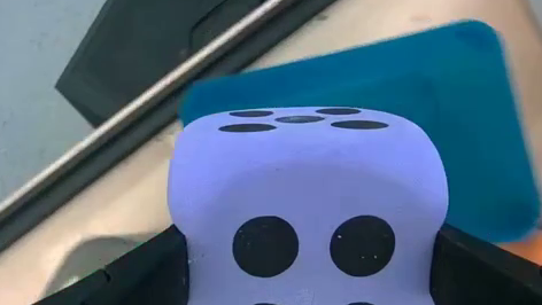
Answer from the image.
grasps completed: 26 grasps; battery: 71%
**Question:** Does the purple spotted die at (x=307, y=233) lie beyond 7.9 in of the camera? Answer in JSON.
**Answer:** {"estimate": false}

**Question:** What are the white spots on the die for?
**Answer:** the spots are black, not white

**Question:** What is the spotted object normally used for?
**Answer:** rolling numbers in games

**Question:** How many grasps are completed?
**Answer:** 26 grasps

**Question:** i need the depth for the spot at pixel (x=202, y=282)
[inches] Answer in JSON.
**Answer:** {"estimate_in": 3.6}

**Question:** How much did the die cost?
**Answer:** can't tell from the photo

